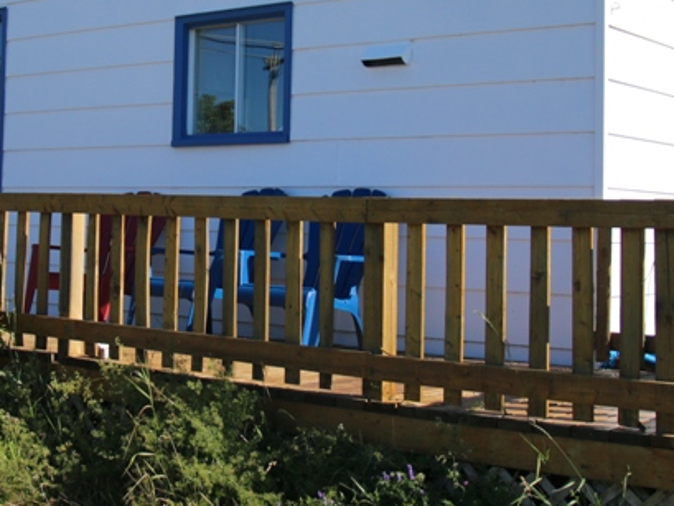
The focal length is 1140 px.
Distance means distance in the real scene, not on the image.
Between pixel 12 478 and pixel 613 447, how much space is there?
2.56 m

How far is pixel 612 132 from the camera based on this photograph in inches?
240

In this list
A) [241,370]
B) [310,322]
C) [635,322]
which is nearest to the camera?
[635,322]

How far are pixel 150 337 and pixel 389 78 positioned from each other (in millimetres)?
2290

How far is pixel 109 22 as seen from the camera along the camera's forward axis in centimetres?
792

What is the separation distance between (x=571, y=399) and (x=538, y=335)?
0.25 metres

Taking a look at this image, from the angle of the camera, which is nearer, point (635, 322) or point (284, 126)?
point (635, 322)

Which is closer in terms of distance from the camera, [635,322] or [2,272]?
[635,322]

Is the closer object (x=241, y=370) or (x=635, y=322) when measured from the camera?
(x=635, y=322)

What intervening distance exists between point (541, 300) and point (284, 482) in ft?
4.09

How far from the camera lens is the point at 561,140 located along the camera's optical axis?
20.1 ft

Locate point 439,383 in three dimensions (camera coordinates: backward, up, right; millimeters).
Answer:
(-4467, -488, 380)

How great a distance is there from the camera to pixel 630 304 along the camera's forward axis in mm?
4098

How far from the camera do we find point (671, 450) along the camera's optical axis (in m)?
4.02

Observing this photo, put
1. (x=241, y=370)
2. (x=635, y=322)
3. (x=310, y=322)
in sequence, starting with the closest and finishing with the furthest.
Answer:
(x=635, y=322) < (x=241, y=370) < (x=310, y=322)

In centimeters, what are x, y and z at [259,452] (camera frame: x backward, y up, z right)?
(-469, -80, -32)

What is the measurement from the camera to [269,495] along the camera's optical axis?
4.43m

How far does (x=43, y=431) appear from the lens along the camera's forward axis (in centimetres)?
536

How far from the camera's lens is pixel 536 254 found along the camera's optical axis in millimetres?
4318

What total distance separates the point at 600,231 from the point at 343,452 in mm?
1305

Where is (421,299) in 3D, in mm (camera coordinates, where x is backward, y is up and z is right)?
(-4593, -176, 325)

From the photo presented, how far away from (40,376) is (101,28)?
10.5 feet

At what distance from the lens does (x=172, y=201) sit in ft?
17.2
